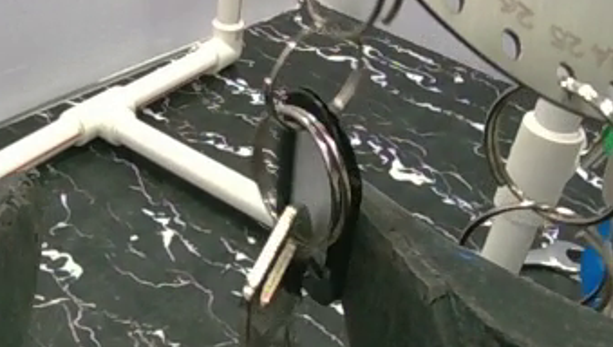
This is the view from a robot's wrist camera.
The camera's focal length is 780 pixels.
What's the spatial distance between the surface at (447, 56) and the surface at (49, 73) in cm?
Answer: I get 45.1 cm.
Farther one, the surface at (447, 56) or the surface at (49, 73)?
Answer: The surface at (447, 56) is the farther one.
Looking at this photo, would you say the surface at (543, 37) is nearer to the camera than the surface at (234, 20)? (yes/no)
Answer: yes
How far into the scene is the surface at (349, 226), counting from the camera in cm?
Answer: Roughly 13.2 cm.
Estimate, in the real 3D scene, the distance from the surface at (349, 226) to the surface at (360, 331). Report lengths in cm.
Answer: It's about 1.8 cm.
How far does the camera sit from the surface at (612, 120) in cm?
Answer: The surface at (612, 120) sits about 11.8 cm away.
